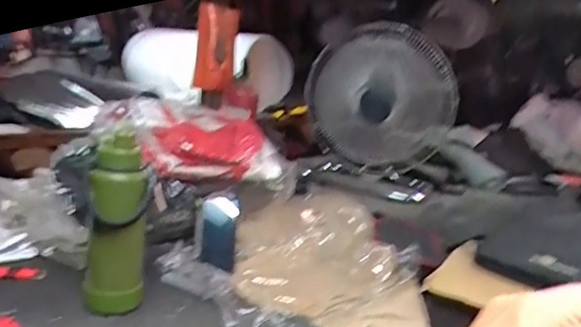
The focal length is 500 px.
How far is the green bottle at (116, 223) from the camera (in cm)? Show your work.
Endpoints: (121, 133), (111, 315)
Real size ≈ 29.4 cm
Apparent size = √((121 - 111)² + (315 - 133)²) = 182 px
Depth = focal length · real size / apparent size = 500 · 29.4 / 182 = 80.8 cm
